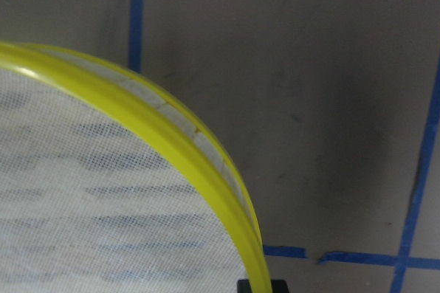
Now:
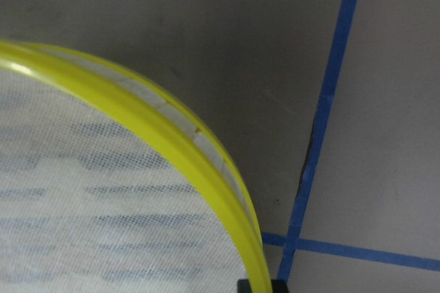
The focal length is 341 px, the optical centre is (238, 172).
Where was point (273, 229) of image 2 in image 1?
[385, 250]
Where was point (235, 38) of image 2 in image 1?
[347, 82]
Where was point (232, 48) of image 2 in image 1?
[345, 91]
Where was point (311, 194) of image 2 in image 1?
[420, 215]
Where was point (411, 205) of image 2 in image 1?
out of view
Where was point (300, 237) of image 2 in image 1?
[410, 256]
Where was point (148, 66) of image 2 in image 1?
[269, 113]
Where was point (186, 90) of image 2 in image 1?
[303, 131]
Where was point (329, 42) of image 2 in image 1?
[432, 78]
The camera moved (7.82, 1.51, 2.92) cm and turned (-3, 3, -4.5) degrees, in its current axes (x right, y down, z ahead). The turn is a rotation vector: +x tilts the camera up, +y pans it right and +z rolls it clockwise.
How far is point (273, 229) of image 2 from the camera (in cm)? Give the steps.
Match in image 1: (385, 250)
Lens distortion: small
With the camera's turn undone = (385, 250) rotated by (3, -3, 4.5) degrees = (357, 240)
Disparity in x = 357 - 273 = 84 px
Pixels from centre = 357 - 238 = 119 px
Depth = (focal length * move right - pixels from centre * move ahead) / disparity = (341 * 7.82 - 119 * 2.92) / 84 = (2666.62 - 347.48) / 84 = 2319.14 / 84 = 27.6 cm
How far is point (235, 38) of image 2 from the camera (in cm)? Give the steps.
Match in image 1: (347, 82)
Lens distortion: small
With the camera's turn undone = (347, 82) rotated by (3, -3, 4.5) degrees = (336, 72)
Disparity in x = 336 - 235 = 101 px
Pixels from centre = 336 - 238 = 98 px
Depth = (focal length * move right - pixels from centre * move ahead) / disparity = (341 * 7.82 - 98 * 2.92) / 101 = (2666.62 - 286.16) / 101 = 2380.46 / 101 = 23.6 cm
